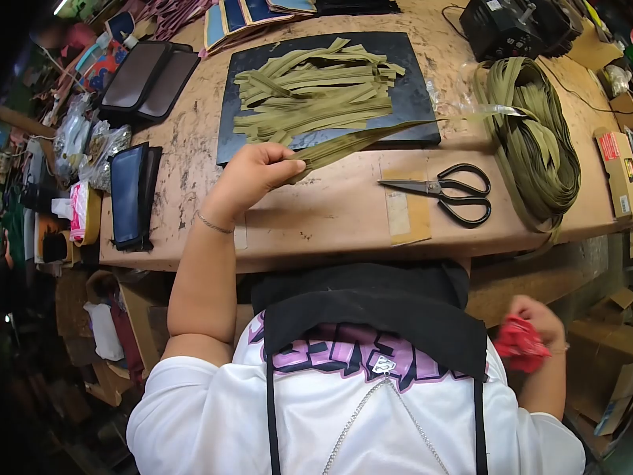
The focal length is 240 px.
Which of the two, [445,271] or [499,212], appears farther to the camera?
[445,271]

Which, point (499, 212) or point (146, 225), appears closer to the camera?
point (499, 212)

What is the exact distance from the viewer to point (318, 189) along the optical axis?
0.407 metres

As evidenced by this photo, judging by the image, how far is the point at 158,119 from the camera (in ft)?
1.520

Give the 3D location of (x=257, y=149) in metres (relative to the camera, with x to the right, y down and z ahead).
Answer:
(-0.074, -0.106, 0.279)

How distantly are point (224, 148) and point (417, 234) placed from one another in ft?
1.237

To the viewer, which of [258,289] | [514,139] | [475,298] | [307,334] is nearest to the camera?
[307,334]

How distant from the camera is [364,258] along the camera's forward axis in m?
0.411

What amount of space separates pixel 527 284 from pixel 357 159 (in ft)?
2.181

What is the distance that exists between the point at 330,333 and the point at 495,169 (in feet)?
1.383

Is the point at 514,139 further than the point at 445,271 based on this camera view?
No

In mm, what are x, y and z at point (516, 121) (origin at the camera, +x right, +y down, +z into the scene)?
(345, -209, 283)

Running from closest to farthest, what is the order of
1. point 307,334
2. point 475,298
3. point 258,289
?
point 307,334
point 258,289
point 475,298

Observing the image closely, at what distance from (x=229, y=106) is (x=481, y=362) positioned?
0.566 metres

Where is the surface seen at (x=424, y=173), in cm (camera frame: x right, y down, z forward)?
(18.6, -11.1, 38.3)

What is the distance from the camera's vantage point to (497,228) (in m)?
0.361

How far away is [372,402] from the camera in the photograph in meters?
0.176

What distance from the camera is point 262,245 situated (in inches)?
16.41

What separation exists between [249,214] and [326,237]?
143 mm

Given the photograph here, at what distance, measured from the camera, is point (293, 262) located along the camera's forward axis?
423 mm

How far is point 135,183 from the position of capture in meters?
0.424

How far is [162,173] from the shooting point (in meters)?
0.457

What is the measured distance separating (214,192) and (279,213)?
16.0 cm
